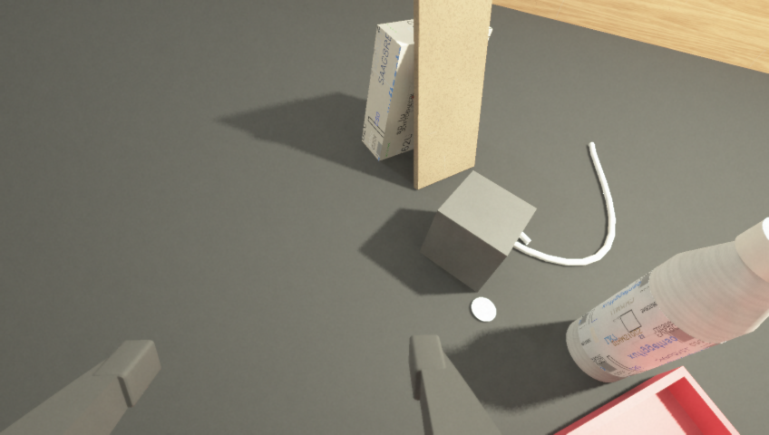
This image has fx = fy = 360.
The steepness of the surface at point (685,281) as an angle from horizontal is 71°.
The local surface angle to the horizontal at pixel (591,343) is 90°.
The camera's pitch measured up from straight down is 38°.
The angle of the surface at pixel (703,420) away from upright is 0°.
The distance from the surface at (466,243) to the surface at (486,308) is 5cm.
